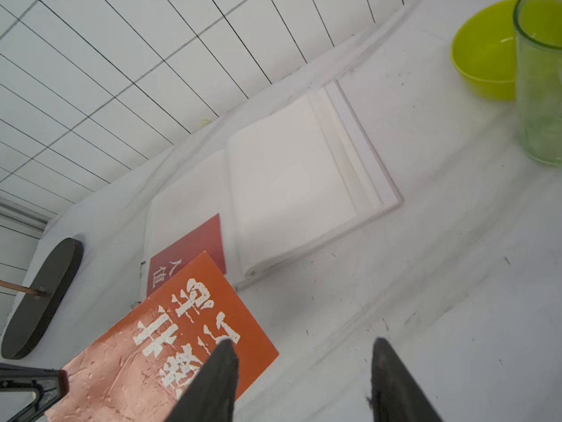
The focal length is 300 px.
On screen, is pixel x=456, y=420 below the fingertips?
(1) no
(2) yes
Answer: (2)
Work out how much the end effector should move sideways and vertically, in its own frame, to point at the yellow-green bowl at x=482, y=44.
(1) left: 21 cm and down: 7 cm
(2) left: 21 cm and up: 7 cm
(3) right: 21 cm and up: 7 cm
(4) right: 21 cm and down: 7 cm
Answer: (3)
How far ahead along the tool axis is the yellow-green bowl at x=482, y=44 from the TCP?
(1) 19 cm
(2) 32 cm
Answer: (2)
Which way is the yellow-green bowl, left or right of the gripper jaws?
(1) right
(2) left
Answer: (1)
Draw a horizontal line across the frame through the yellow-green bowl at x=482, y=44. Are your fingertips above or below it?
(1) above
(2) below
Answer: (2)
